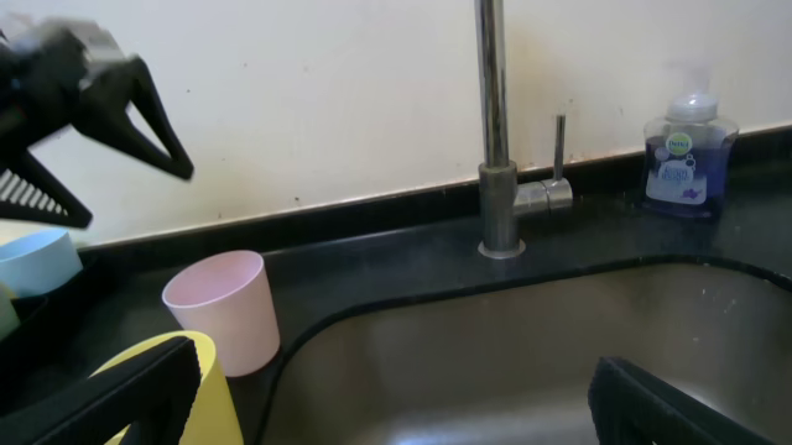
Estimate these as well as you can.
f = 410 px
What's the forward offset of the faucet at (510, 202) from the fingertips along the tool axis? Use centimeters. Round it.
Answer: 30 cm.
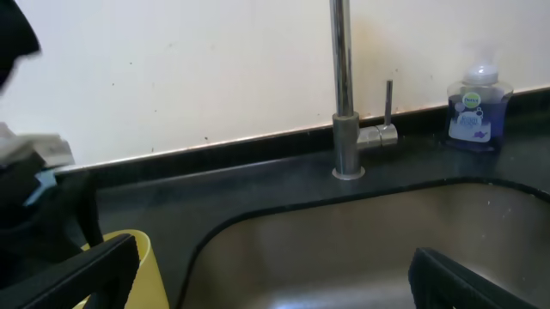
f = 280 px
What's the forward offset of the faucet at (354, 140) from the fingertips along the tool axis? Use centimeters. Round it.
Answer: 30 cm.
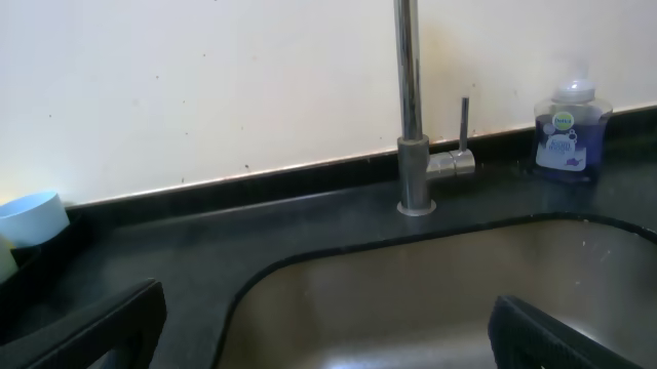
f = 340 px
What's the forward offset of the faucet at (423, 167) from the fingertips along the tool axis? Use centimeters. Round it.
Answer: 30 cm.
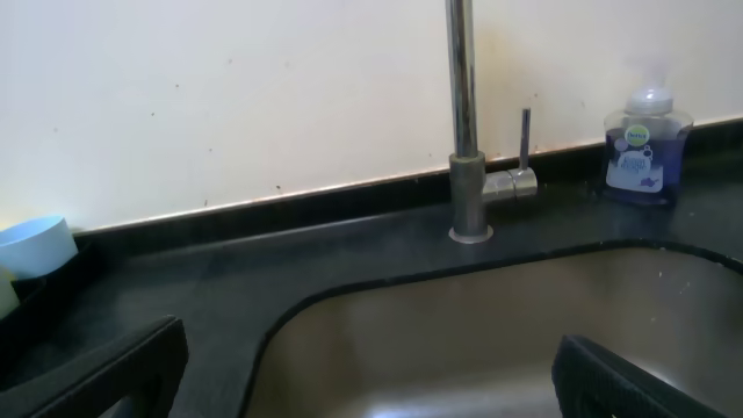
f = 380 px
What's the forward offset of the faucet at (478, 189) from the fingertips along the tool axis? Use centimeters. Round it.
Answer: 30 cm.
